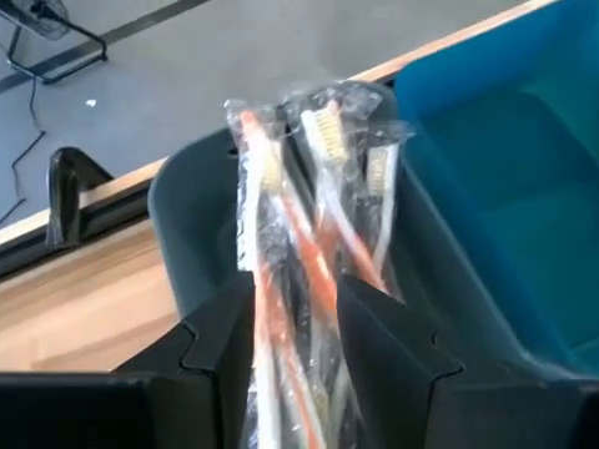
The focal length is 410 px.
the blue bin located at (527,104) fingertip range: 11 in.
